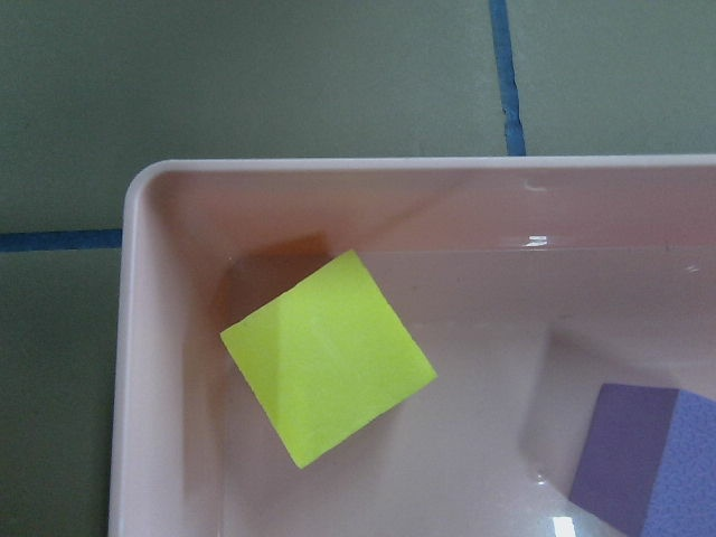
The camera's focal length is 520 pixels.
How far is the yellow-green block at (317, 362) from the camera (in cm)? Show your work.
Real size ≈ 6.2 cm
Edge pixels: (260, 401), (394, 312)
Size in the image = sqrt((394 - 260)^2 + (401 - 312)^2) = 161 px
Depth = focal length * real size / size in the image = 520 * 6.2 / 161 = 20.0 cm
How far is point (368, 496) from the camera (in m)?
0.250
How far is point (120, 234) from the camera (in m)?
0.273
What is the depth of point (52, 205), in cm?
27.5
